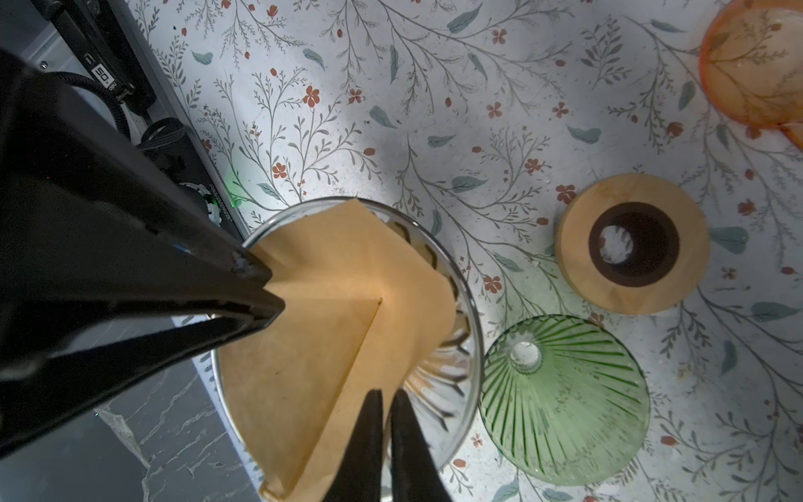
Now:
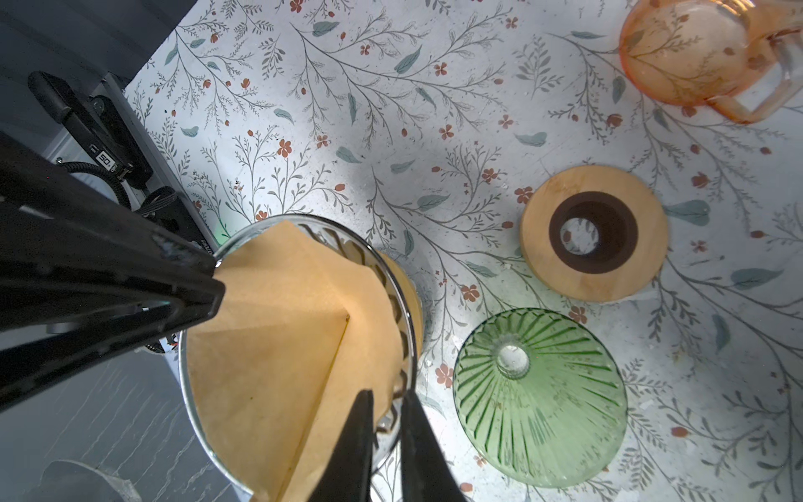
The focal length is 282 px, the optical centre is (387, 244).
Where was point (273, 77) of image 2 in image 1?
[306, 9]
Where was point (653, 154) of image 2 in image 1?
[705, 172]
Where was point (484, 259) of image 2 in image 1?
[512, 252]
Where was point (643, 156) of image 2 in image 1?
[695, 173]
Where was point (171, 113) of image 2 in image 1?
[181, 31]
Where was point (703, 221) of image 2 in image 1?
[739, 249]
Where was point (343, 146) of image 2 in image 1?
[379, 106]
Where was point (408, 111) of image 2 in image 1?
[456, 79]
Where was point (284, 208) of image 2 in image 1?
[305, 165]
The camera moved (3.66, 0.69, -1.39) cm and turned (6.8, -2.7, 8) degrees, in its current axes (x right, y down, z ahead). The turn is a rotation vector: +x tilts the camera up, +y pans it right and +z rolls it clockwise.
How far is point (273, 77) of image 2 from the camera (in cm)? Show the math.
Match in image 1: (306, 9)
Lens distortion: small, but non-square pixels can throw off triangulation
Depth: about 33.1 cm
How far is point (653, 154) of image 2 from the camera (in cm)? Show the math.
Match in image 1: (705, 172)
Lens distortion: small
With the camera's turn undone = (705, 172) rotated by (-6.8, 2.7, -8) degrees = (714, 159)
Shift in x = 714 - 653 = 61 px
Pixels from centre = 714 - 387 = 327 px
Depth = (focal length * move right - pixels from centre * move ahead) / shift = (282 * 3.66 - 327 * (-1.39)) / 61 = (1032.12 - (-454.53)) / 61 = 1486.65 / 61 = 24.4 cm
